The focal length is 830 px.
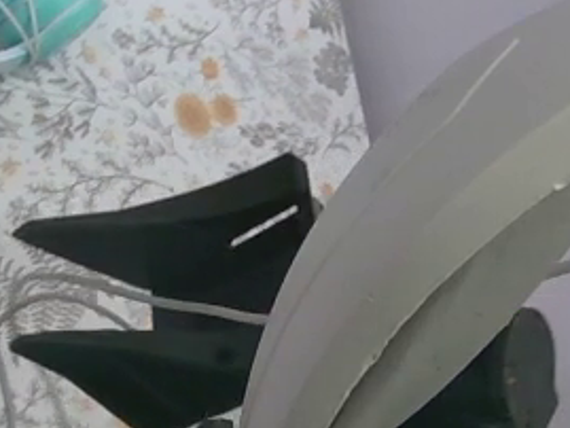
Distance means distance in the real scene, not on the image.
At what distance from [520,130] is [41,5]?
54.5 cm

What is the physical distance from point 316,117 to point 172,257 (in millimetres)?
532

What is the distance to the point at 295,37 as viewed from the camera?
88.1 cm

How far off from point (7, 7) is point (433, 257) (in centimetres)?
54.7

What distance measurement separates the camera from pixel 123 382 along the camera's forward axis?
33.5 centimetres

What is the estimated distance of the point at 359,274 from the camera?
0.095 metres

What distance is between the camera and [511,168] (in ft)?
0.288

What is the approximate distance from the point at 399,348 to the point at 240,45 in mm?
740

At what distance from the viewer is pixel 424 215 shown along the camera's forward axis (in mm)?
91

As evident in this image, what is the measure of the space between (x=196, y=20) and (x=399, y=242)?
2.362 ft

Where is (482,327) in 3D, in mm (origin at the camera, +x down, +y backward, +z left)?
(15, -108, -26)

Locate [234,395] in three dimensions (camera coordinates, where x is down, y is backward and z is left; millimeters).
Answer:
(75, -336, 21)

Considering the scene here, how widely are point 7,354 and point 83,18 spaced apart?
24.3cm

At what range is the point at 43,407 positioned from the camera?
57.6cm

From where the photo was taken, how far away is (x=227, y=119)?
78.1 centimetres

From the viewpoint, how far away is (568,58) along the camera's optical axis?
0.092 metres

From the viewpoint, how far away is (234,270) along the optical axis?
37.0cm

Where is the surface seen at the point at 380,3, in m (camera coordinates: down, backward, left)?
(-0.229, -0.965, -0.105)
